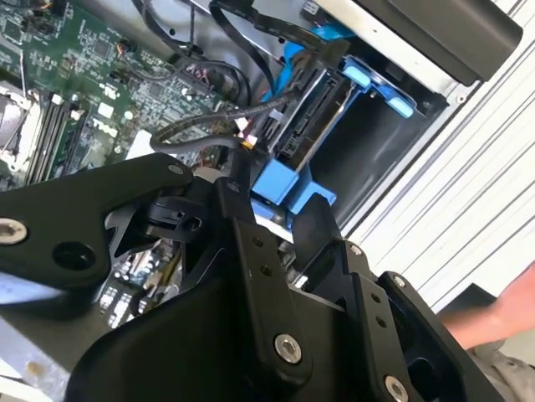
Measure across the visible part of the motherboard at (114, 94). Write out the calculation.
Actual size ≈ 20.1 cm
Endpoints: (17, 94), (217, 94)
Size in the image = 217 - 17 = 200 px
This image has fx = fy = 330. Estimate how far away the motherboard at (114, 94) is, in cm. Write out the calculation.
Distance from the camera = focal length × actual size / size in the image = 330 × 20.1 / 200 = 33.2 cm
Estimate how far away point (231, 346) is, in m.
0.071
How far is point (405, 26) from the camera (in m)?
0.165
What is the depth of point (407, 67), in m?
0.174
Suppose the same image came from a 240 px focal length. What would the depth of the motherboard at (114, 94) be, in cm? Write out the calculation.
Distance from the camera = focal length × actual size / size in the image = 240 × 20.1 / 200 = 24.1 cm
